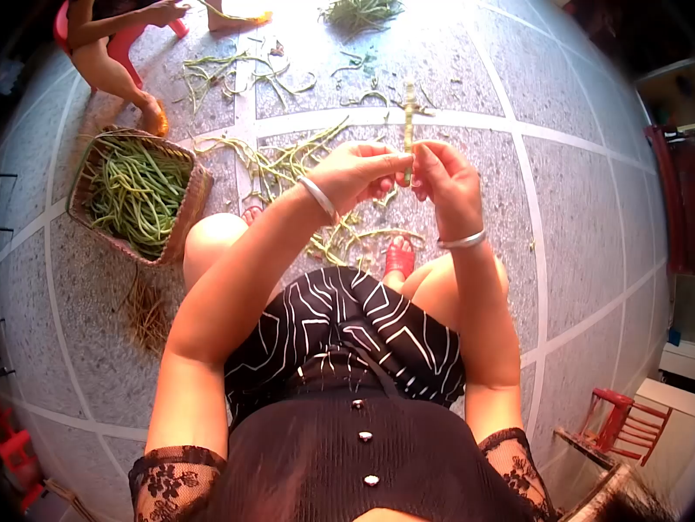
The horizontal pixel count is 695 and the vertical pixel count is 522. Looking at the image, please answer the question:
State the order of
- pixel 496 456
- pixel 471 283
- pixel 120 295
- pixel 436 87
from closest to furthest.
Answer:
pixel 496 456 → pixel 471 283 → pixel 120 295 → pixel 436 87

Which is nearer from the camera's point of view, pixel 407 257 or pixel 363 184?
pixel 363 184

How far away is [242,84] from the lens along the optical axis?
692 mm

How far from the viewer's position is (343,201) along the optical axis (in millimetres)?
250

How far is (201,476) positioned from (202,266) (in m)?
0.200

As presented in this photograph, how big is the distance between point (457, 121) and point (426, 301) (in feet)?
2.532

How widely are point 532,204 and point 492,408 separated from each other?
0.931m

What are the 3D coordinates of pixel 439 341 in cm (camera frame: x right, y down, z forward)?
(12.7, 11.0, 34.3)

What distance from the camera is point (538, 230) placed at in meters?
0.872

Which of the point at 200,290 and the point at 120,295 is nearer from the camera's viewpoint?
the point at 200,290

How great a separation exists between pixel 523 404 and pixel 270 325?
1196 mm

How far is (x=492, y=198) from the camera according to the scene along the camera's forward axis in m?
0.828

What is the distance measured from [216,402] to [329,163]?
0.254m

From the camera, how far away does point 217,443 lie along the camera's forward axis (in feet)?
0.557

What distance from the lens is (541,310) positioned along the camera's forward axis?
2.875 ft

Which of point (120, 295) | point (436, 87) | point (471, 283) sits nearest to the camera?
point (471, 283)

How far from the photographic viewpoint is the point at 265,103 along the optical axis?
0.708m

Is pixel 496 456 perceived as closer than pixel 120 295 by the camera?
Yes

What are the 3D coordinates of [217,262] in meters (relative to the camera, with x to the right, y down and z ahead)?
(-0.124, 0.000, 0.233)

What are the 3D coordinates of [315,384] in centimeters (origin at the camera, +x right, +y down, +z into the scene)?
(-4.4, 16.6, 33.4)

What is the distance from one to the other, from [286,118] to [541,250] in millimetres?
1055

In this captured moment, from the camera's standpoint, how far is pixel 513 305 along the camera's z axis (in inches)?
33.35

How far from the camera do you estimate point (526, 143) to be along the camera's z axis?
0.863 metres
